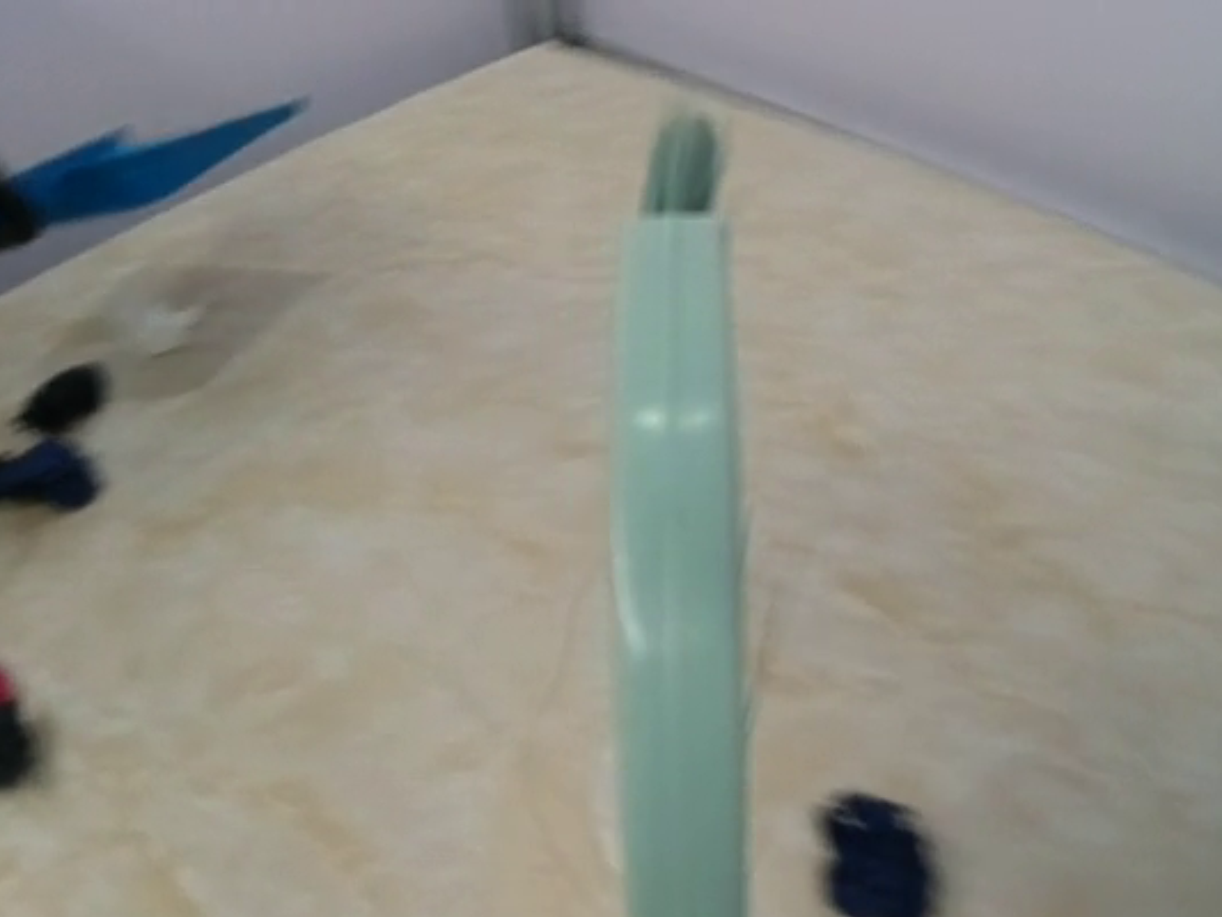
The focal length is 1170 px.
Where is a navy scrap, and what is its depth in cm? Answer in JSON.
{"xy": [879, 865], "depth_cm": 31.4}
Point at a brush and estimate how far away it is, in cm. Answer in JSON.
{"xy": [679, 620], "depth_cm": 8.6}
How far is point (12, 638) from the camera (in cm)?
42.3
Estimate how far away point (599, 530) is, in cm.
44.3
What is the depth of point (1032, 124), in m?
0.600
